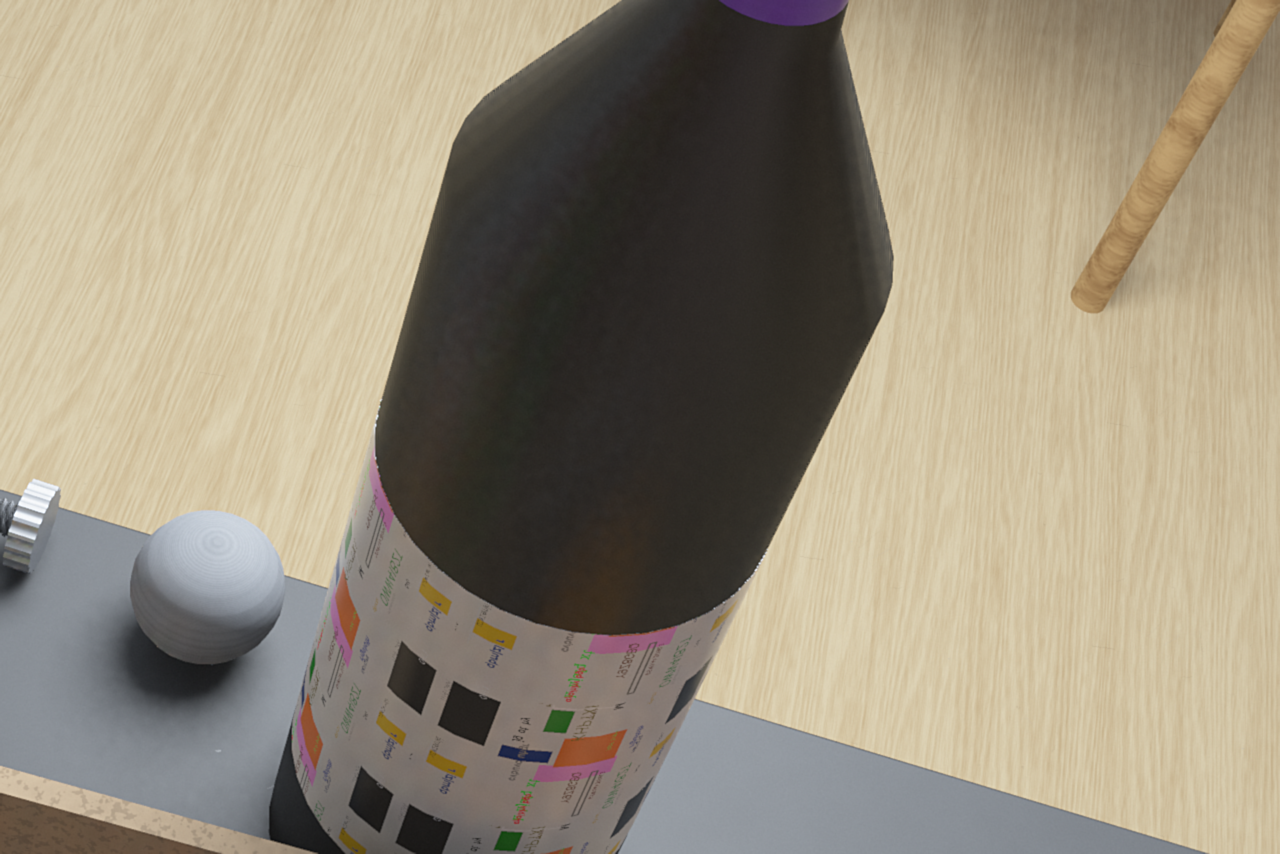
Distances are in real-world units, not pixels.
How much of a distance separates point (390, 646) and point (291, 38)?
1376 mm

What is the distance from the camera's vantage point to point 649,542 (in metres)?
0.492

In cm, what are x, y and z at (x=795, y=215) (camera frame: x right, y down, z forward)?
(2.7, -3.7, 45.0)

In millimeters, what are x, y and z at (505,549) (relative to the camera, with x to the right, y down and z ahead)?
(-26, 24, 500)

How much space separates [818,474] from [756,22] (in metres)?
1.305

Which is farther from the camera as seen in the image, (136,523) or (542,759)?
(136,523)

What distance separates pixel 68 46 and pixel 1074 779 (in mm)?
859

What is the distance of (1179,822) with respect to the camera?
5.307 ft

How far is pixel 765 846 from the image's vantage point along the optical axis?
0.680 m

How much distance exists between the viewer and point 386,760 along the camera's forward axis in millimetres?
567

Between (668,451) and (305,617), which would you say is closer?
(668,451)

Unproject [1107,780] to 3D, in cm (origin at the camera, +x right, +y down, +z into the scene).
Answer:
(29.8, 22.5, 162.4)

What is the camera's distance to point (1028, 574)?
171.7cm

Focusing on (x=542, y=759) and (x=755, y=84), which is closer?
(x=755, y=84)

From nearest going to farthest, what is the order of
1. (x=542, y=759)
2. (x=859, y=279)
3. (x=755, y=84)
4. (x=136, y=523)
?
(x=755, y=84) → (x=859, y=279) → (x=542, y=759) → (x=136, y=523)

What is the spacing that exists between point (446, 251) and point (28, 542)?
23.0 centimetres

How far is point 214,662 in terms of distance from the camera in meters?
0.657

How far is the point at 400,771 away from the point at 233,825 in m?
0.095

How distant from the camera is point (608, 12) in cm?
46.0

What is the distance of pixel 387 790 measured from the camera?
57.4 centimetres

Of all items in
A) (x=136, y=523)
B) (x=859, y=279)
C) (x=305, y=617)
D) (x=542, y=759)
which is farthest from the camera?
(x=136, y=523)

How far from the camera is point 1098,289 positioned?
73.87 inches
